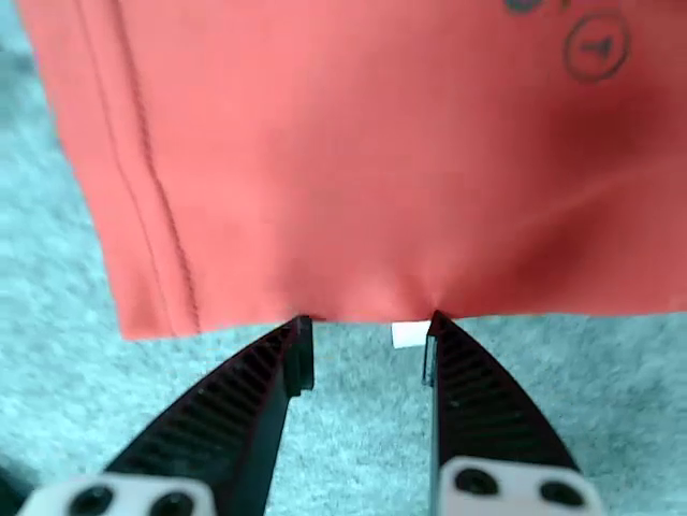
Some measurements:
Operator: How far back from the lens is the point at (x=187, y=238)?
Robot: 0.117 m
Operator: Can you tell how far the small white tag at (x=409, y=334) is from the camera?
Robot: 0.136 m
Operator: Range to the point at (x=584, y=340)?
Robot: 0.138 m
Operator: How far away does the point at (x=671, y=63) sit from the point where this was shot?
Robot: 0.095 m
Operator: What is the Euclidean distance between the small white tag at (x=409, y=334) and the point at (x=592, y=470)?
Robot: 0.097 m
Operator: For this image, is the camera closer to the point at (x=485, y=388) or not, when compared with the point at (x=592, y=470)?
Robot: yes
Operator: If you measured straight from the point at (x=584, y=340) to the point at (x=542, y=184) with a ruler, what would you get?
Robot: 0.054 m
Operator: What's the camera's distance to the point at (x=569, y=232)?
Robot: 0.118 m
